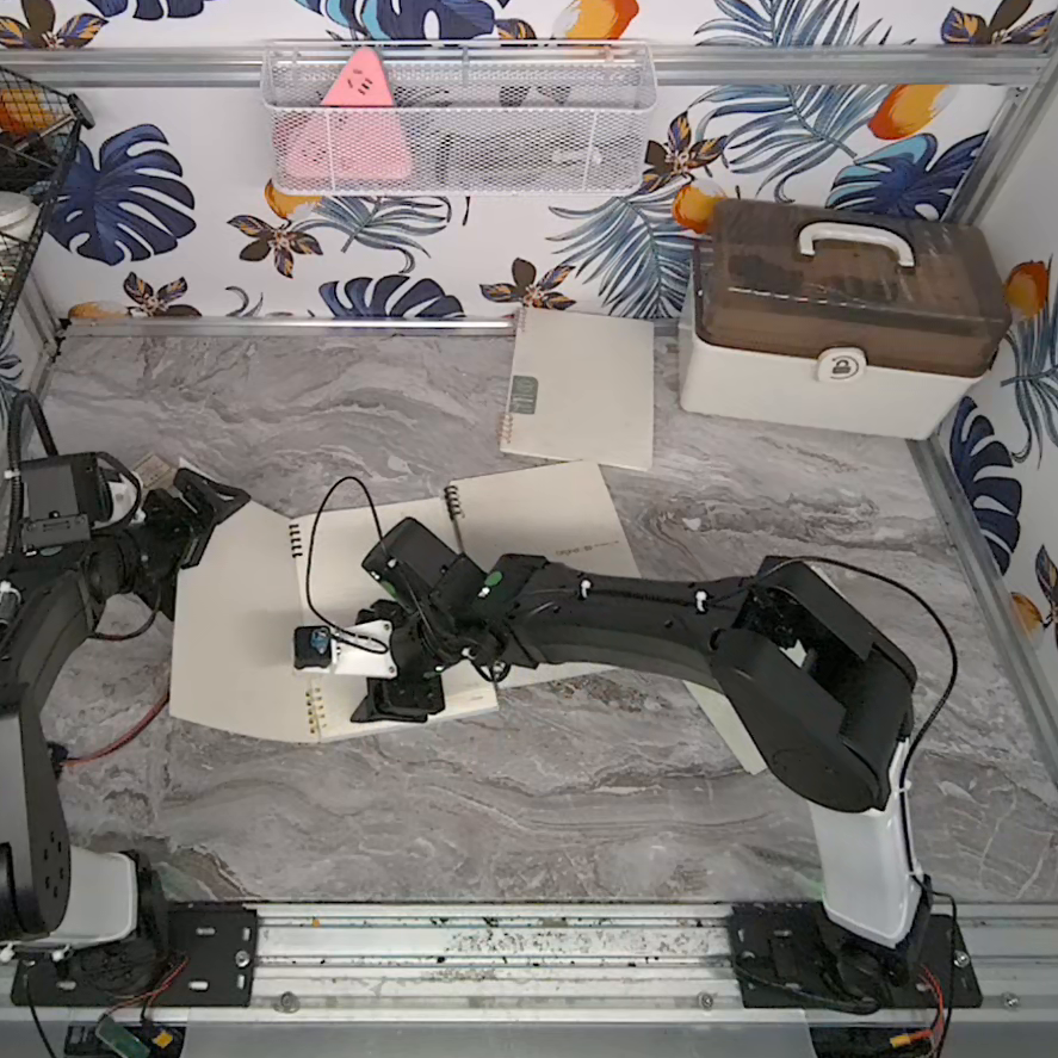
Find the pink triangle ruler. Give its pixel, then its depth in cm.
(358, 136), 88.7 cm
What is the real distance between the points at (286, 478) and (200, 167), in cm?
39.2
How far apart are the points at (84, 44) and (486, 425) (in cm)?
62.6
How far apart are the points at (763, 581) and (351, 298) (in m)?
0.829
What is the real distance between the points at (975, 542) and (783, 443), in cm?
25.1
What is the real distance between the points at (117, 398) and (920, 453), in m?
1.031
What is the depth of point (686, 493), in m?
1.069
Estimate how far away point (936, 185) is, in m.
1.089
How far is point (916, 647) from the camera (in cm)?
94.1
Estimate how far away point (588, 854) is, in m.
0.817
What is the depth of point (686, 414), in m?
1.140
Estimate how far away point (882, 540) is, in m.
1.030
